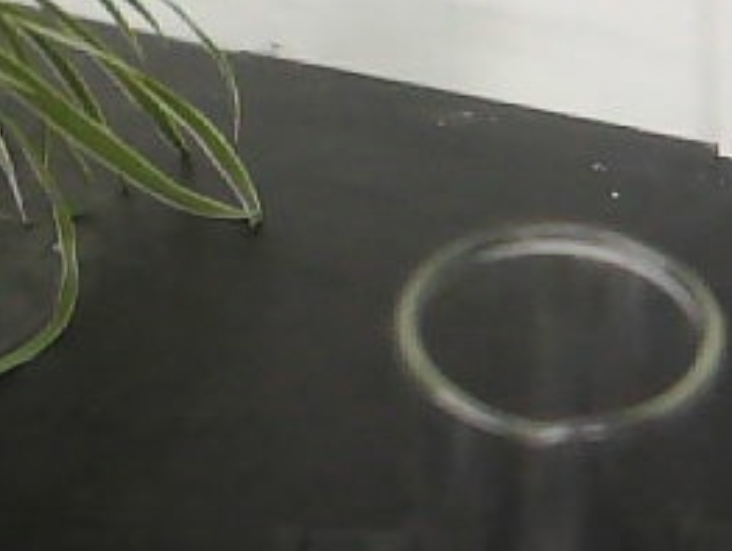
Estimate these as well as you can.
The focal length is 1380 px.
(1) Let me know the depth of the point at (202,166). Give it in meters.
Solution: It's roughly 0.860 m from the lens.
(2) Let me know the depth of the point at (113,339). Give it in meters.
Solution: It's roughly 0.702 m from the lens.
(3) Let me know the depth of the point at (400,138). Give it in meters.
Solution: It's roughly 0.869 m from the lens.
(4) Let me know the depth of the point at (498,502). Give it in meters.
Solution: It's roughly 0.091 m from the lens.
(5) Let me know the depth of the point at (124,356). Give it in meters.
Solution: It's roughly 0.685 m from the lens.
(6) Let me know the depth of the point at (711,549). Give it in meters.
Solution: It's roughly 0.104 m from the lens.
